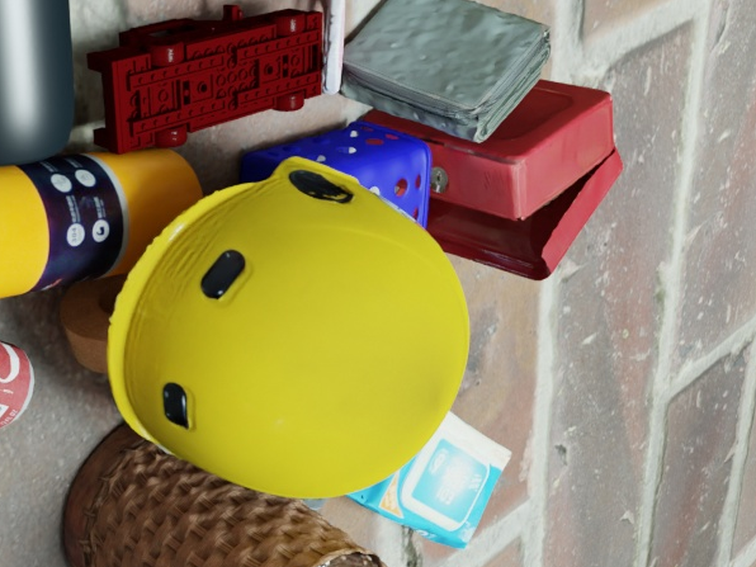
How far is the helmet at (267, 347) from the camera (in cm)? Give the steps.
Edges: (107, 331), (471, 334)
Actual span ≈ 21.9 cm
Span in pixels = √((471 - 107)² + (334 - 331)²) = 364 px
Focal length ≈ 1160 px
Depth = focal length × actual span / span in pixels = 1160 × 21.9 / 364 = 69.8 cm
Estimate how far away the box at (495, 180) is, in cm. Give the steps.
Edges: (363, 116), (612, 116)
Actual span ≈ 19.1 cm
Span in pixels = 612 - 363 = 249 px
Depth = focal length × actual span / span in pixels = 1160 × 19.1 / 249 = 89.0 cm
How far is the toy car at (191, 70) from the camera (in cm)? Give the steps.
Edges: (103, 100), (323, 45)
Actual span ≈ 14.3 cm
Span in pixels = √((323 - 103)² + (100 - 45)²) = 227 px
Depth = focal length × actual span / span in pixels = 1160 × 14.3 / 227 = 73.1 cm
